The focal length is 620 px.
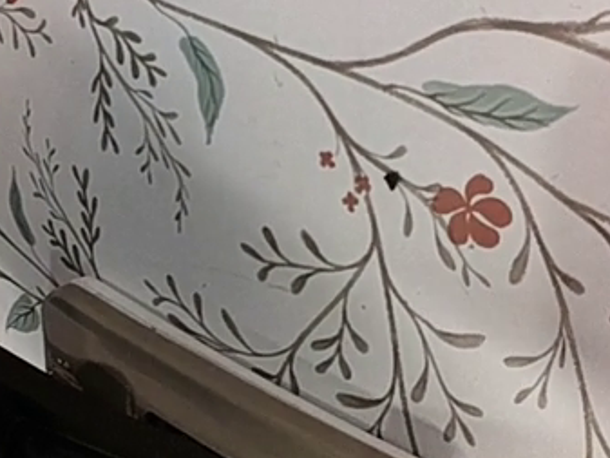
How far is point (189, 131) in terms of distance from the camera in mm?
153

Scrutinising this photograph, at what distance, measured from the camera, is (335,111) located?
0.130 meters

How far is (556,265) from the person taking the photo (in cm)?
11.2

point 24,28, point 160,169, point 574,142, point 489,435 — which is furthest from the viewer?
point 24,28

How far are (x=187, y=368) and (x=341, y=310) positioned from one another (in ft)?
0.148

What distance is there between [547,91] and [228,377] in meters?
0.102

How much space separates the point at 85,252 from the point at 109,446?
0.071 meters

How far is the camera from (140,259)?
17.6cm

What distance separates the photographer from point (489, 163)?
114mm

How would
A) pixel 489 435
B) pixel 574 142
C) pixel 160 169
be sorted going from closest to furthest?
pixel 574 142, pixel 489 435, pixel 160 169

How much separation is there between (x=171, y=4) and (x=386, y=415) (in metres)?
0.114

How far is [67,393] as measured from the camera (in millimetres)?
147

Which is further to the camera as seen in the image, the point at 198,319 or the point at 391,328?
the point at 198,319

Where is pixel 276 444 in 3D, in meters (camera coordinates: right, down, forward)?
(-0.007, 0.051, 0.140)

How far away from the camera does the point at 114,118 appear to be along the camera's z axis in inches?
6.59

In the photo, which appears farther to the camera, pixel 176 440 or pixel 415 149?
pixel 176 440

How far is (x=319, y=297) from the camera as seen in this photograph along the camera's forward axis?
0.144 metres

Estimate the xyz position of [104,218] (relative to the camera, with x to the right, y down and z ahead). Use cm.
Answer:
(-6.1, -0.3, 18.1)

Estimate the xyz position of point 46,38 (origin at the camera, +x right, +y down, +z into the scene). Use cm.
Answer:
(-8.2, -6.0, 17.7)

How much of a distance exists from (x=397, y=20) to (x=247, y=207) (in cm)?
5.8

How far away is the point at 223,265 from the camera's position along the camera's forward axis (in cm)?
15.8

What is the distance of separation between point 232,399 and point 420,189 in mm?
70

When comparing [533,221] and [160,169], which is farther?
[160,169]
